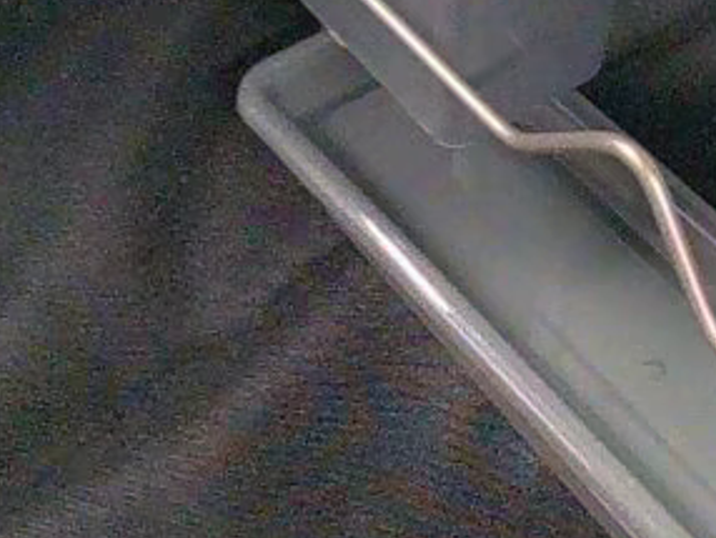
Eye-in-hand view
Q1. Please give distance of the surface at x=381, y=521 from the surface at x=519, y=8.
(A) 5.8 centimeters
(B) 10.3 centimeters
(C) 3.3 centimeters
(D) 18.1 centimeters
A1. B

Q2. Identify the one closer to the camera: the surface at x=519, y=8 or the surface at x=26, y=38.
(A) the surface at x=26, y=38
(B) the surface at x=519, y=8
A2. B

Q3. does the camera sit more than 60 centimeters from the surface at x=186, y=121
(A) Yes
(B) No
A3. B

Q4. How far is the surface at x=316, y=296 from where the picture was taken?
(A) 13.3 centimeters
(B) 22.8 centimeters
A4. B

